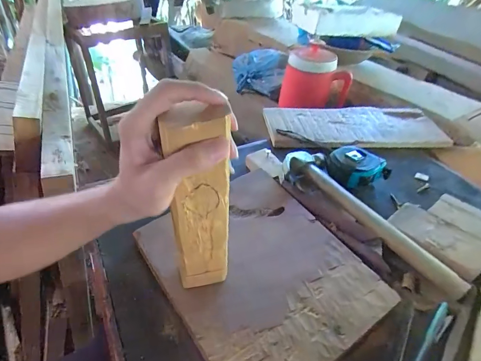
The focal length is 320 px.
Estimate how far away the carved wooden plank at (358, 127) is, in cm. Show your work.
Endpoints: (266, 127), (438, 127)
Physical size ≈ 35.7 cm
Apparent size = 438 − 266 = 172 px
Depth = focal length × physical size / apparent size = 320 × 35.7 / 172 = 66.4 cm
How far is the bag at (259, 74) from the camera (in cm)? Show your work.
Endpoints: (231, 66), (285, 66)
Physical size ≈ 20.1 cm
Apparent size = 285 − 231 = 54 px
Depth = focal length × physical size / apparent size = 320 × 20.1 / 54 = 119.1 cm
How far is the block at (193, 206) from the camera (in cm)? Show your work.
Endpoints: (191, 101), (199, 287)
Physical size ≈ 17.4 cm
Apparent size = √((199 − 191)² + (287 − 101)²) = 186 px
Depth = focal length × physical size / apparent size = 320 × 17.4 / 186 = 29.9 cm
